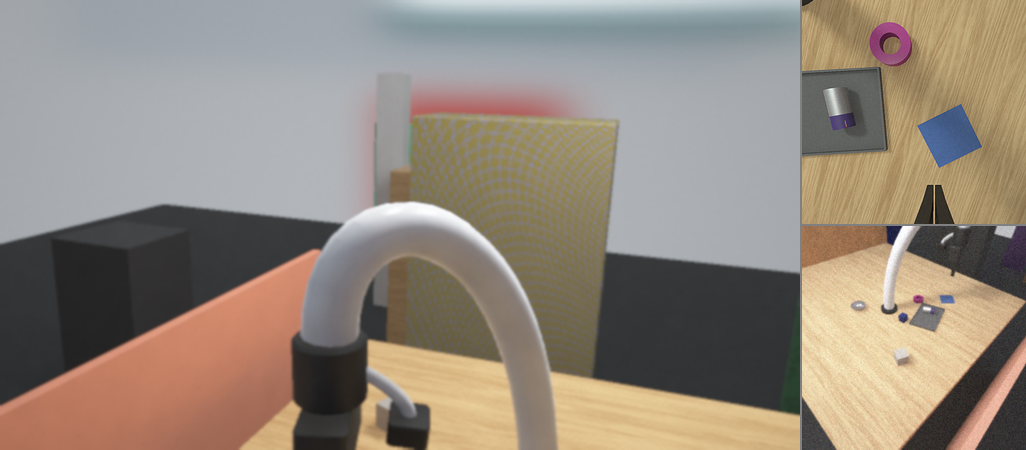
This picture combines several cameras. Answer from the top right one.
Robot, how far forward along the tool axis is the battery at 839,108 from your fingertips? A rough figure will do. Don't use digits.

one hundred twenty-eight millimetres

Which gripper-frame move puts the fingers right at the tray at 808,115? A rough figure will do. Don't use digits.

left: two hundred seven millimetres, up: forty-two millimetres, forward: one hundred fifty-nine millimetres

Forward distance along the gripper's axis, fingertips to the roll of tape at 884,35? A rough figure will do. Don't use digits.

one hundred forty-seven millimetres

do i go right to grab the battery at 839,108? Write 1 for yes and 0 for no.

0

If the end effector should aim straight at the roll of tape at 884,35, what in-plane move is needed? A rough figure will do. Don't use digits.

left: seventy-five millimetres, up: one hundred sixty-six millimetres

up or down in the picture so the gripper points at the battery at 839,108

up

